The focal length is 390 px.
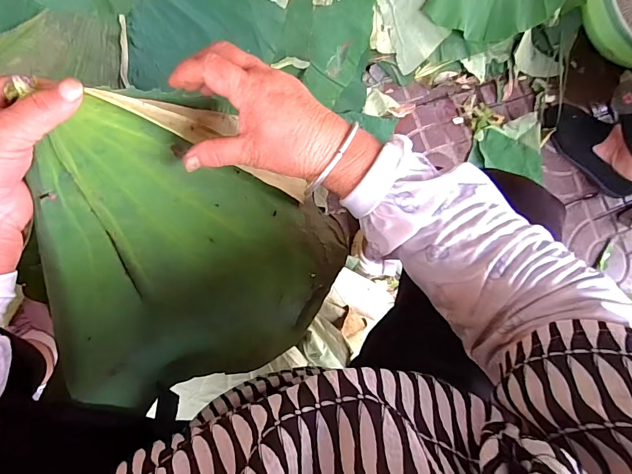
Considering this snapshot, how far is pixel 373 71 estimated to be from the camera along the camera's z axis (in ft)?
2.628

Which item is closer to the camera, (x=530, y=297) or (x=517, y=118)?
(x=530, y=297)

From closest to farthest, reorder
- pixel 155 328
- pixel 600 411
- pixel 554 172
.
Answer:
pixel 600 411
pixel 155 328
pixel 554 172

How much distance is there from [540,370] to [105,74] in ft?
2.209

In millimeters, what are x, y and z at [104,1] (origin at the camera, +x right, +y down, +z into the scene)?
(-273, -303, 475)

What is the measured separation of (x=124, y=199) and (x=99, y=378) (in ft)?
0.525

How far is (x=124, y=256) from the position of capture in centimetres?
28.9

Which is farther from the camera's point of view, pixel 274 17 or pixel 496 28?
pixel 496 28

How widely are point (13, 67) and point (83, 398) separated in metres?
0.575

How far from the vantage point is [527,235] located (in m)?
0.278

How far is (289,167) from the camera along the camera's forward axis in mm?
276

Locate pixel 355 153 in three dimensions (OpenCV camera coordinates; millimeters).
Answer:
(27, -59, 277)

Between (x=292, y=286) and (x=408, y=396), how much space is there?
0.172m

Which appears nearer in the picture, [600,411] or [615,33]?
[600,411]

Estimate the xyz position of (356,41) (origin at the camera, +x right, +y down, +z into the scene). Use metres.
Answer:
(0.074, -0.373, 0.754)

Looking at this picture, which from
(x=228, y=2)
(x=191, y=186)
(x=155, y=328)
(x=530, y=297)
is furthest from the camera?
(x=228, y=2)

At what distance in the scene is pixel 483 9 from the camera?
81.6 centimetres

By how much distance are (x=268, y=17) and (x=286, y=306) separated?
51.4 cm

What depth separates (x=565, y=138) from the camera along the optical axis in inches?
34.90

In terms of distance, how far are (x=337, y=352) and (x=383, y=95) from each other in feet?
1.681

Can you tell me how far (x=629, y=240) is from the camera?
0.926 metres

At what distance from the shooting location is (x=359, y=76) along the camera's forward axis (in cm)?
78.9

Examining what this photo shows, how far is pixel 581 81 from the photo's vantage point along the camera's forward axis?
0.963 metres
